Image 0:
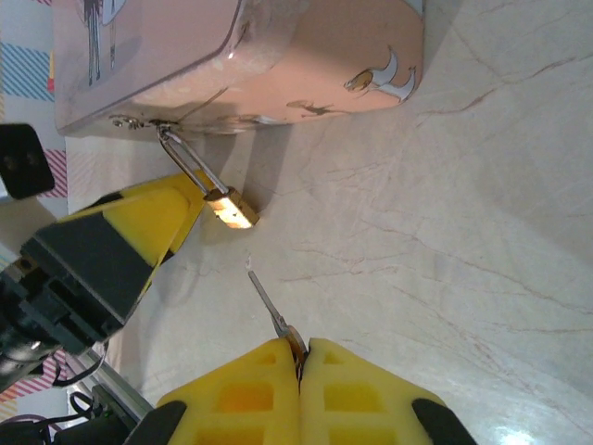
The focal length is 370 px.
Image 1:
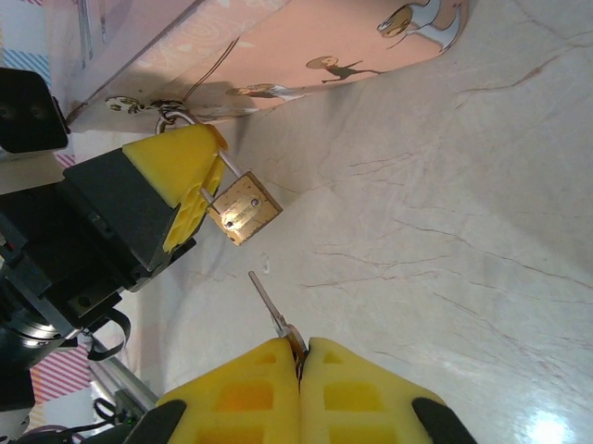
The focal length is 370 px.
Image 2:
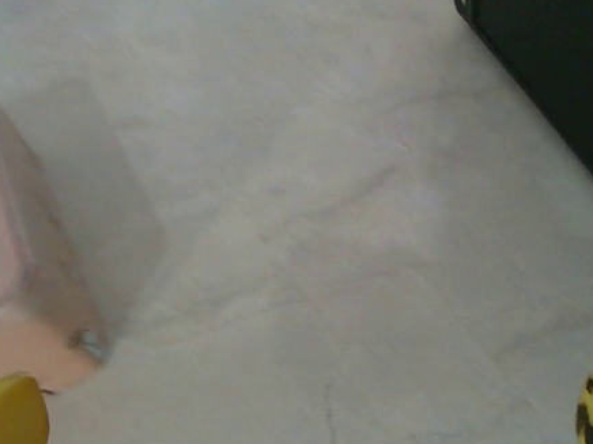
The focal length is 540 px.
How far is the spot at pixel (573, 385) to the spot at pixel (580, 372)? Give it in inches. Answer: 0.3 in
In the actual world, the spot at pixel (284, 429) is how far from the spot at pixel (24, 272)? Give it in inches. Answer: 5.2 in
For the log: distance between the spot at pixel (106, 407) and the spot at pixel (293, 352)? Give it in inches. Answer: 3.7 in
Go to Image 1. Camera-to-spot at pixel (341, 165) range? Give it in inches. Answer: 6.6 in
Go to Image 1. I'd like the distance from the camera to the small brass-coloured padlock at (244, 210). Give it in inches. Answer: 6.9 in
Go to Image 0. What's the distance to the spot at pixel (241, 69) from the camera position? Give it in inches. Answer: 4.0 in
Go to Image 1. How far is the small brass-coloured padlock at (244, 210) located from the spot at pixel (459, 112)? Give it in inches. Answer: 3.9 in
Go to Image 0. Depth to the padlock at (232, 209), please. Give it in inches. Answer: 8.5 in
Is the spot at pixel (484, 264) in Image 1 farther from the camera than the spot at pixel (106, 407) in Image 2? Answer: no
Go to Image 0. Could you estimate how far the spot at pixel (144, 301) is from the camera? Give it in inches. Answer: 14.8 in
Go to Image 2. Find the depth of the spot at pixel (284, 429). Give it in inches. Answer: 9.8 in
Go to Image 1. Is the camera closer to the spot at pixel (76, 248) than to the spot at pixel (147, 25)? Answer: no
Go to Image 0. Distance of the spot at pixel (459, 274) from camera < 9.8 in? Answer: yes
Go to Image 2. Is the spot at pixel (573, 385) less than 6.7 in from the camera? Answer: no
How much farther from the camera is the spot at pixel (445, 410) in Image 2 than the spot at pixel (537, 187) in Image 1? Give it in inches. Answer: 5.4 in
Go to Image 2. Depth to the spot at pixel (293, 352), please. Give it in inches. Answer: 10.6 in
